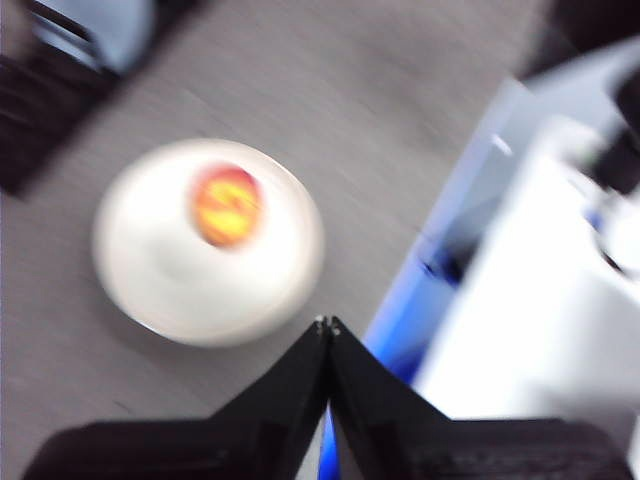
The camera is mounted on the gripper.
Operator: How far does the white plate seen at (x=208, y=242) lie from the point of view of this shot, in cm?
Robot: About 45.4 cm.
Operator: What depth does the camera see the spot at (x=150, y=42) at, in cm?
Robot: I'd estimate 53.2 cm.
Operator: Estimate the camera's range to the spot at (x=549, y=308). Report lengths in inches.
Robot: It's about 17.2 in away.
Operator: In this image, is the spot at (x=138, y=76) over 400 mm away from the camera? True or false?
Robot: True
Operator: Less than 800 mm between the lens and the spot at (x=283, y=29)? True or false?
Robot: True
